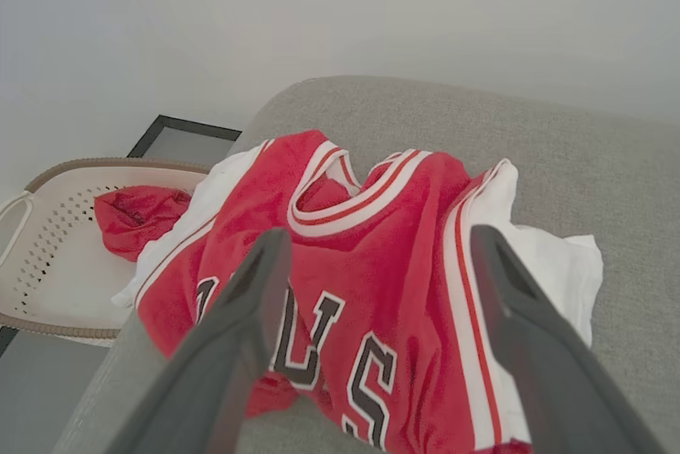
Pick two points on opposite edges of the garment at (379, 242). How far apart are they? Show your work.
Real size ≈ 14.5 cm
Opposite edges: (320, 408), (413, 150)
Size in the image = √((413 − 320)² + (408 − 150)²) = 274 px
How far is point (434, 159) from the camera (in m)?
0.26
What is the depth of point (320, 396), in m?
0.21
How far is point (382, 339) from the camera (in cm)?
20.7
